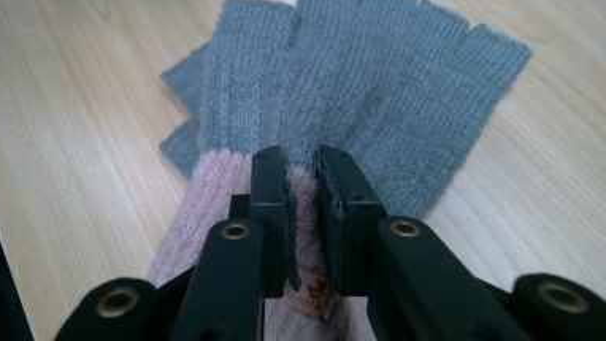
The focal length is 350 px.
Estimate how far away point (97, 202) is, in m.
0.213
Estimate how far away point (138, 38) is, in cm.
24.5
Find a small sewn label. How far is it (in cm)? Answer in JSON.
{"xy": [313, 300], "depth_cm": 9.3}
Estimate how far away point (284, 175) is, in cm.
9.0
